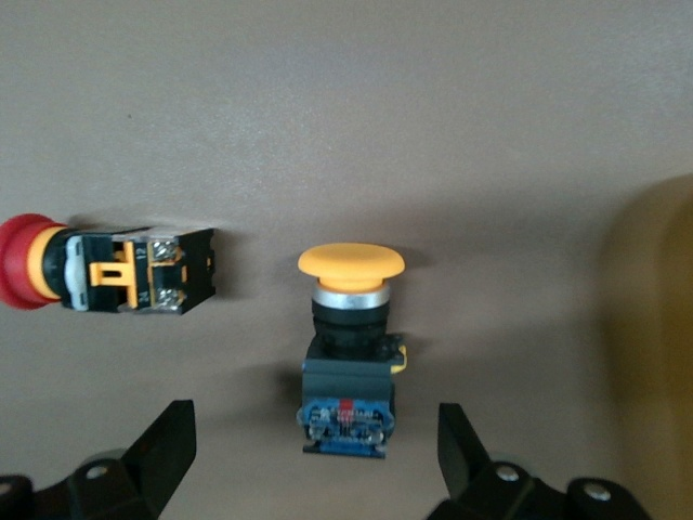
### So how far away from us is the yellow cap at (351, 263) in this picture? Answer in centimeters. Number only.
14.9

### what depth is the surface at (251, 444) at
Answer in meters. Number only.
0.193

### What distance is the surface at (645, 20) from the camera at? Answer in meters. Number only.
0.150

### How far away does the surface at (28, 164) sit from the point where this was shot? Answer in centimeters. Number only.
18.1

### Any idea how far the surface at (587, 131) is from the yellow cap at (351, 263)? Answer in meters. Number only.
0.103

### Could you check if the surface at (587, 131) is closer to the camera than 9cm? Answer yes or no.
no

